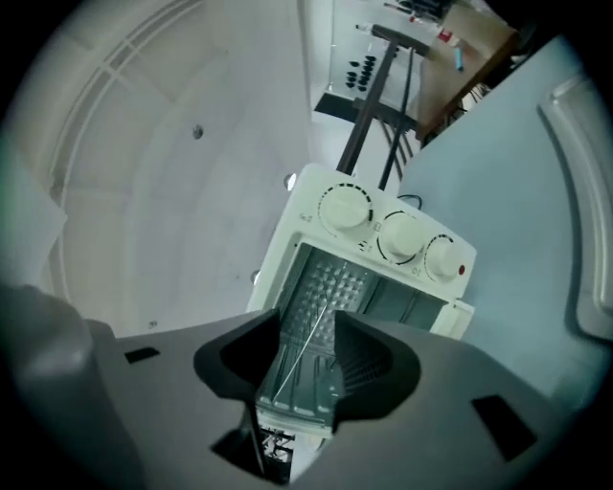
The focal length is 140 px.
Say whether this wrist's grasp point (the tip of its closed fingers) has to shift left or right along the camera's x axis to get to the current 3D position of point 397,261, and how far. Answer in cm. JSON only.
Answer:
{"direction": "right", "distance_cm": 9.5}

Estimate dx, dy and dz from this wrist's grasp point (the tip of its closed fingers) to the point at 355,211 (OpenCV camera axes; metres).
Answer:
(0.049, -0.081, 0.017)

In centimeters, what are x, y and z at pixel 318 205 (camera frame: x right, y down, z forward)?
(0.9, -3.5, 13.1)

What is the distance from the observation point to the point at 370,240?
0.426 feet

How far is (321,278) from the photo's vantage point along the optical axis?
0.375 m

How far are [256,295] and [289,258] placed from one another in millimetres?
53

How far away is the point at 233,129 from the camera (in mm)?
2303

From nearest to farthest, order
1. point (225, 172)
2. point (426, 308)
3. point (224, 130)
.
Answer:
point (426, 308), point (224, 130), point (225, 172)

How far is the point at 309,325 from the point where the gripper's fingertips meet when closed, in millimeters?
323

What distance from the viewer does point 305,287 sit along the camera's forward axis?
0.377m

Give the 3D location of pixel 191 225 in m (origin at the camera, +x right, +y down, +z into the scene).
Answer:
(-2.337, -0.354, 2.400)

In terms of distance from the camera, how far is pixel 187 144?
5.409 ft

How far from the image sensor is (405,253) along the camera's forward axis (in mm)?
120

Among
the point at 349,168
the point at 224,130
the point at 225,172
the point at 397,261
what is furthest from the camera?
the point at 225,172

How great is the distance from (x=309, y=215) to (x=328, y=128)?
3970 mm

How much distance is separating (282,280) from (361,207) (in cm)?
10.5

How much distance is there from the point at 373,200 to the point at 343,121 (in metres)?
3.975

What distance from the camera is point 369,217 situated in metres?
0.129

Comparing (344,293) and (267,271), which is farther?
(344,293)

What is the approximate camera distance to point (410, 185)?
41.6 cm

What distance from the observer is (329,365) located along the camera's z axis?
12.97 inches

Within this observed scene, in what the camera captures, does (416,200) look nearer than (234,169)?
Yes

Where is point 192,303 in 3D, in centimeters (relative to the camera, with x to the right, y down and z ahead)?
(-283.1, 149.2, 282.8)

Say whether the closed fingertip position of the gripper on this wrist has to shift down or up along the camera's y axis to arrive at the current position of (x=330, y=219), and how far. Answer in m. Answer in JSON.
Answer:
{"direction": "up", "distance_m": 0.074}

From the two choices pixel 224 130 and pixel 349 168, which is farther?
pixel 224 130

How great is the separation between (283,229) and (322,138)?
13.468ft

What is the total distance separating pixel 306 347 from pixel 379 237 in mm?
389
